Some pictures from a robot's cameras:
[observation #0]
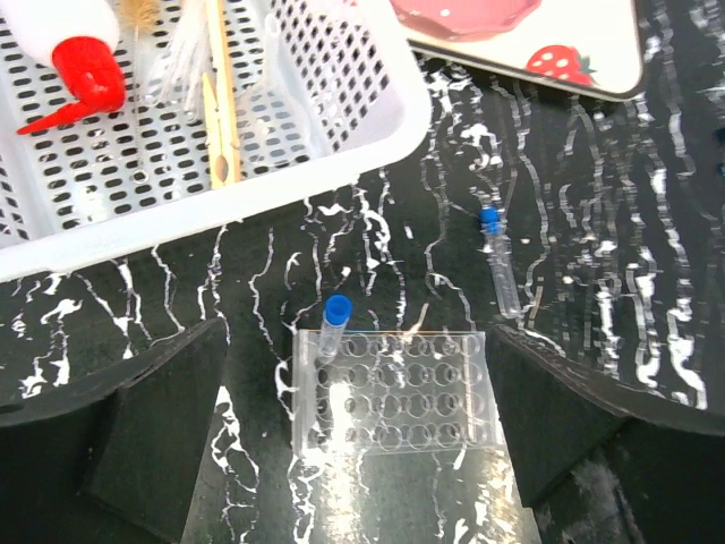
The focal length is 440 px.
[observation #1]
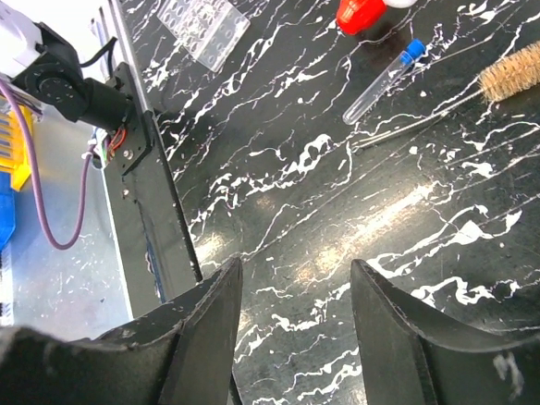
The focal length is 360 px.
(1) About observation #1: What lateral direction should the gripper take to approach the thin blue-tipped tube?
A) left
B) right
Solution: B) right
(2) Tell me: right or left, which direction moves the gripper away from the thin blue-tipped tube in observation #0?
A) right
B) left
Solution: B) left
